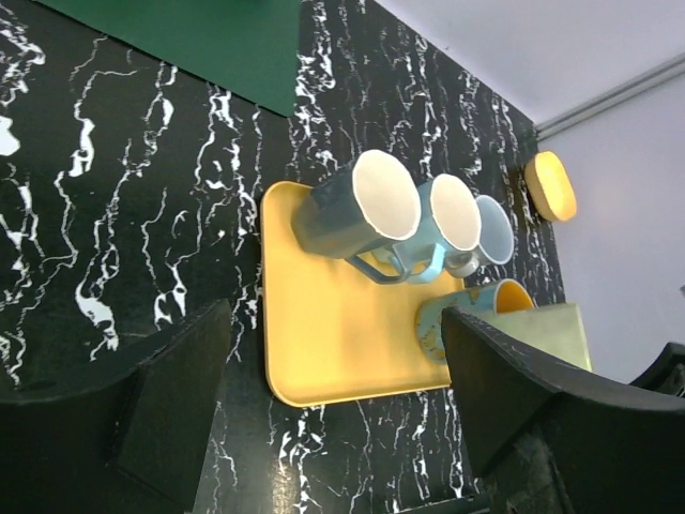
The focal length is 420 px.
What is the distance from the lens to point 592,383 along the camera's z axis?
79mm

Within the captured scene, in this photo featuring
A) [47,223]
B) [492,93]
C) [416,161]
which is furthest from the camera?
[492,93]

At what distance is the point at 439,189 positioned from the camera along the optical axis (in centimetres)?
41.7

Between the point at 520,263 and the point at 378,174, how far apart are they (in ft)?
1.513

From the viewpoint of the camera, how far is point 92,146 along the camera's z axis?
329 millimetres

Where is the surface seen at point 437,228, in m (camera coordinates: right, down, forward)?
(0.090, -0.031, 0.403)

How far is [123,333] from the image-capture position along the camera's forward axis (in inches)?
12.22

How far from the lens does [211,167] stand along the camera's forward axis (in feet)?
1.284

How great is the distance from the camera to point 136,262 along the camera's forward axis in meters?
0.328

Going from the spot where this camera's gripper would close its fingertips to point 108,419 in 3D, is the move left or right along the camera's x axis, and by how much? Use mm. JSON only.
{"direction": "left", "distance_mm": 37}

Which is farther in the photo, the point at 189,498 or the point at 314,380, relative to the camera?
the point at 314,380

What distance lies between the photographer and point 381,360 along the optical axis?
1.510ft

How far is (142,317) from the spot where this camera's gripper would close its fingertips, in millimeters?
232

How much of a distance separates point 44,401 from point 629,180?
0.987 m

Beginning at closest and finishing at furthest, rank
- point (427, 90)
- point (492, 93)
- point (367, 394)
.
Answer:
point (367, 394) < point (427, 90) < point (492, 93)

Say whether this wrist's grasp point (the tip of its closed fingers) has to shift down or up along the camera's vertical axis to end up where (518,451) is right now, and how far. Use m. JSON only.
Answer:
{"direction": "down", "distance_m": 0.021}

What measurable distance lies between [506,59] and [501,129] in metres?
0.126

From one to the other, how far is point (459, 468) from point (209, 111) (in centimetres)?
48.9

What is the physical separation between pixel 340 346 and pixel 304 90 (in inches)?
11.89

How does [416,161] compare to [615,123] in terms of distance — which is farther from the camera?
[615,123]

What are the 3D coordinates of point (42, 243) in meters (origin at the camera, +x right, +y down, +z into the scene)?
(-0.214, -0.012, 0.292)

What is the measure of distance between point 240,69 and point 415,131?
0.283 m

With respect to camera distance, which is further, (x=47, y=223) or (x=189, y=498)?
(x=47, y=223)

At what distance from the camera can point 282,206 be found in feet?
1.401

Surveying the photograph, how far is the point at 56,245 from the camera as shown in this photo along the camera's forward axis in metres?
0.297

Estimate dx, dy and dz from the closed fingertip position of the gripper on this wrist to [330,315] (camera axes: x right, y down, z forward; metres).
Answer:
(-0.012, 0.037, 0.282)

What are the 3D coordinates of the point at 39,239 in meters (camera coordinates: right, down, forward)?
(-0.215, -0.015, 0.291)
